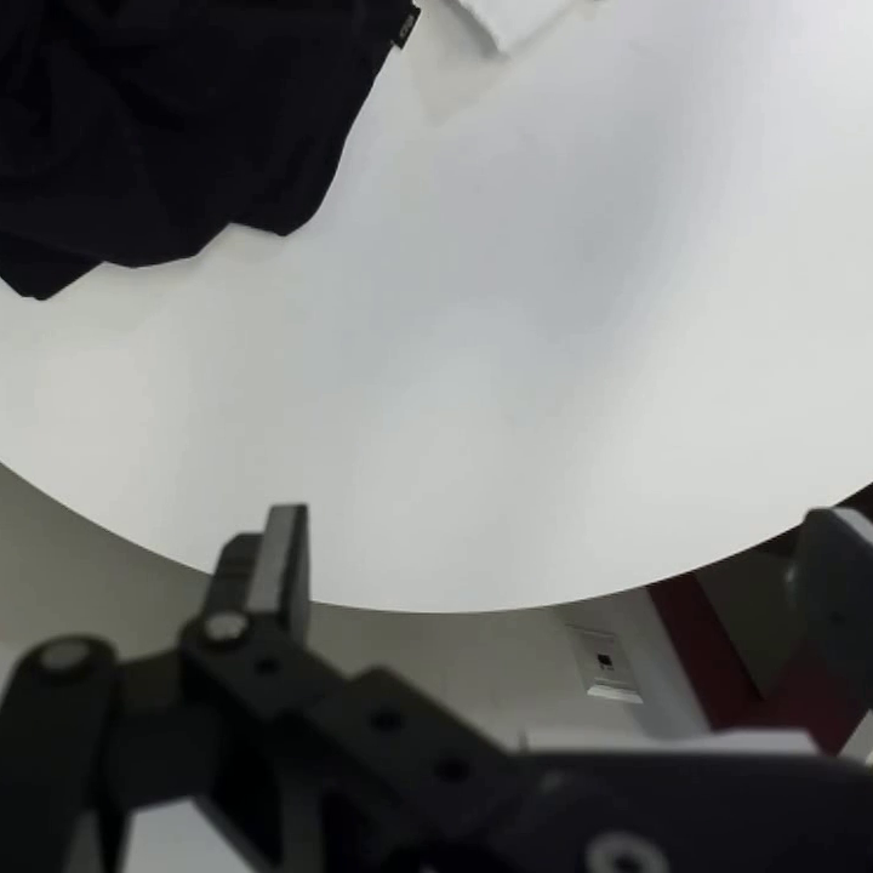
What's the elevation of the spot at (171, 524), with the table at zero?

Its height is 0mm.

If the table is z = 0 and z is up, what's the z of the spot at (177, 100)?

It's 58mm up.

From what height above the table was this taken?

It's 555mm up.

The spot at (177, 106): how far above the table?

It's 60mm up.

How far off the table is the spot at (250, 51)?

Its height is 55mm.

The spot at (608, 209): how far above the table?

Its height is 0mm.

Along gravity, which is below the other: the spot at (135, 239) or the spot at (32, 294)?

It's the spot at (32, 294).

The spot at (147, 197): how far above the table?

It's 74mm up.

